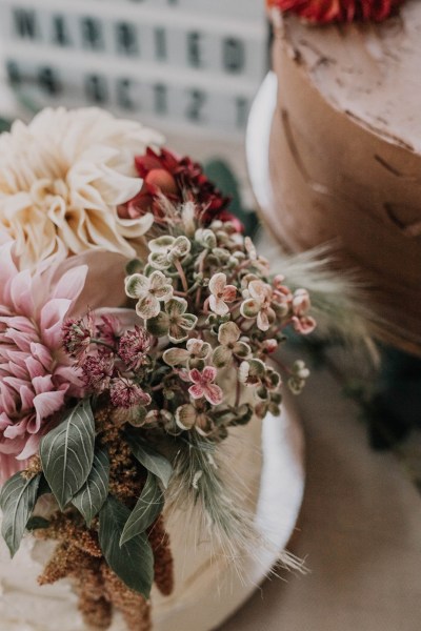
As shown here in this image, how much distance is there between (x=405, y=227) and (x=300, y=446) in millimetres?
257

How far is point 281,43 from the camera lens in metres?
0.70

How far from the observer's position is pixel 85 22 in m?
1.25

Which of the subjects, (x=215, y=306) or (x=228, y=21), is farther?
(x=228, y=21)

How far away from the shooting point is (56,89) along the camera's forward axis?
1.38 meters

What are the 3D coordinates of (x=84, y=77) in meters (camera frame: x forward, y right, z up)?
(1.32, -0.23, 0.44)

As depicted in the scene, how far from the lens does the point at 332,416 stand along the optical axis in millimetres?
908

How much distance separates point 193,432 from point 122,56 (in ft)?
3.04

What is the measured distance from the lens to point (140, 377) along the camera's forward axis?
484 millimetres

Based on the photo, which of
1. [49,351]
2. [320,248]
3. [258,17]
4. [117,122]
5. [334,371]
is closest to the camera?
[49,351]

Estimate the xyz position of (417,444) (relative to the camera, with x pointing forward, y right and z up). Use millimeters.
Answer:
(891, 254, -159)

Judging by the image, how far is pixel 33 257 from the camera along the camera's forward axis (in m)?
0.54

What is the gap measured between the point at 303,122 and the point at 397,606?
1.65 ft

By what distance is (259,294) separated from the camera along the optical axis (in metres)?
0.51

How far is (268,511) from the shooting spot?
689mm

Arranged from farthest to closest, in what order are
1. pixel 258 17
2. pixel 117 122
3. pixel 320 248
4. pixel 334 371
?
1. pixel 258 17
2. pixel 334 371
3. pixel 320 248
4. pixel 117 122

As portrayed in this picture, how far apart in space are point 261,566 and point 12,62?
1058 millimetres

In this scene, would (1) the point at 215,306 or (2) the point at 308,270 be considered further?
(2) the point at 308,270

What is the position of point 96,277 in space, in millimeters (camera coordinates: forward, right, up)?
(530, -84, 28)

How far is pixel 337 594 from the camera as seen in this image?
29.8 inches

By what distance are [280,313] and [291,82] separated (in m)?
0.26

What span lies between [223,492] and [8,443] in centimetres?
15

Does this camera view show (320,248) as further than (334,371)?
No
